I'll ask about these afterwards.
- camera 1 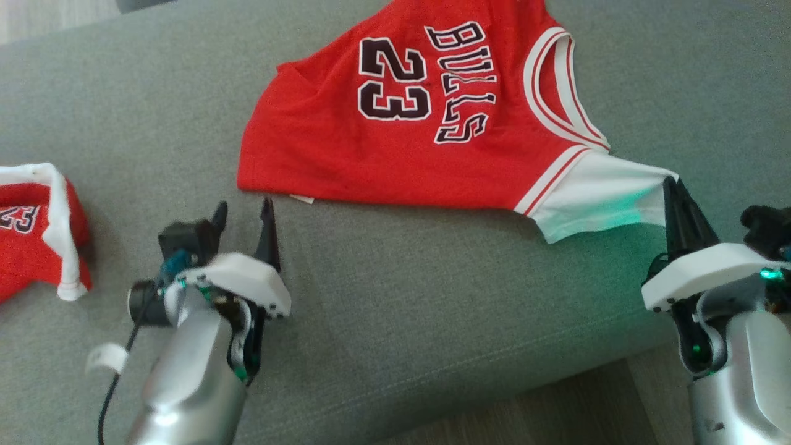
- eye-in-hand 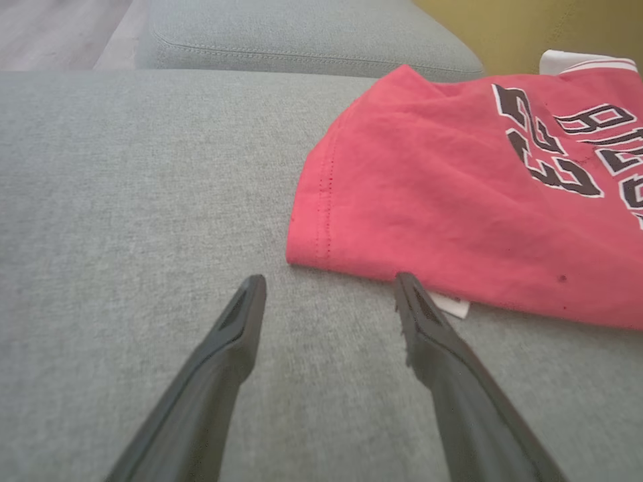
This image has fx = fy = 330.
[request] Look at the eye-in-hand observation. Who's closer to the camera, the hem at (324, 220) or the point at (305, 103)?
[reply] the hem at (324, 220)
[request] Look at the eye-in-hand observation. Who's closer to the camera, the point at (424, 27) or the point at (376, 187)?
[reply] the point at (376, 187)
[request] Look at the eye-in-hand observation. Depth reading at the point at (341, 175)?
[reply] 154 mm
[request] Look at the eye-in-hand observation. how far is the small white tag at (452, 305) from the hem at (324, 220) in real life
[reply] 66 mm
